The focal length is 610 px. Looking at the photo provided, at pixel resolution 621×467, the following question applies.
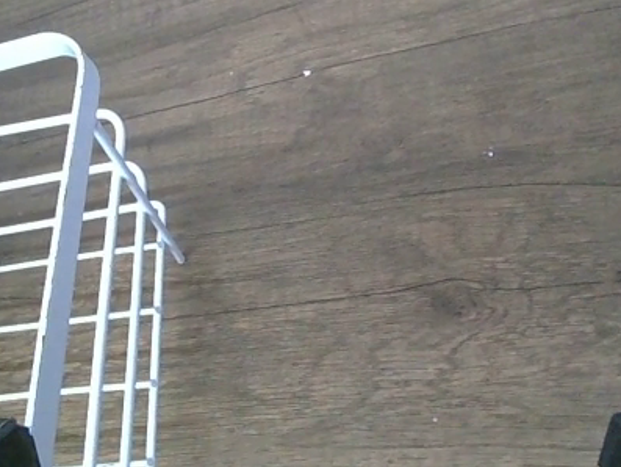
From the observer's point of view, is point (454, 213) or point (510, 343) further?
point (454, 213)

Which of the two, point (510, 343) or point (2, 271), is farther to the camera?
point (2, 271)

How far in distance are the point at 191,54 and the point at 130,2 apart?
69 mm

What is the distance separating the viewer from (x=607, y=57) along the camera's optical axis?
27.6 cm

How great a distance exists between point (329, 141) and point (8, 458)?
0.752 ft

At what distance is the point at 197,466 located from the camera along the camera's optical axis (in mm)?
247

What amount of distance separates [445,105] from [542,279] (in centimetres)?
9.5

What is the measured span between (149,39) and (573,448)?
0.303m

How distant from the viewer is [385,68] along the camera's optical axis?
30.5cm

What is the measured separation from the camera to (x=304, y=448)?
24.0 centimetres

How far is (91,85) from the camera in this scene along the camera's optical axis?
7.60 inches

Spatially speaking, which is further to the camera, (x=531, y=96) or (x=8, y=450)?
(x=531, y=96)

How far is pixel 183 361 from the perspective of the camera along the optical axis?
26.8 cm

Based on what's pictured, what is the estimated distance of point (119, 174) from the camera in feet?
0.721

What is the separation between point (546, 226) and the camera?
0.251 metres

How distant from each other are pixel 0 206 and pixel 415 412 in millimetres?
247

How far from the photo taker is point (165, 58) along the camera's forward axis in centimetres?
34.8

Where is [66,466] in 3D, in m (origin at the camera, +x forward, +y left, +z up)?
(0.261, 0.105, -0.100)

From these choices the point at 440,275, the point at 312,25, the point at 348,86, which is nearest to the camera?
the point at 440,275

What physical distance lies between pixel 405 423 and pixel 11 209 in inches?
9.37

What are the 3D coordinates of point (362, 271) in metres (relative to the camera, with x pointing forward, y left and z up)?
(0.264, -0.022, -0.017)

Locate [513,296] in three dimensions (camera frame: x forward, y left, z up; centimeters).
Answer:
(24.3, -8.1, -2.5)

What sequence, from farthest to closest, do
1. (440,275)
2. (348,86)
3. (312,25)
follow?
(312,25)
(348,86)
(440,275)
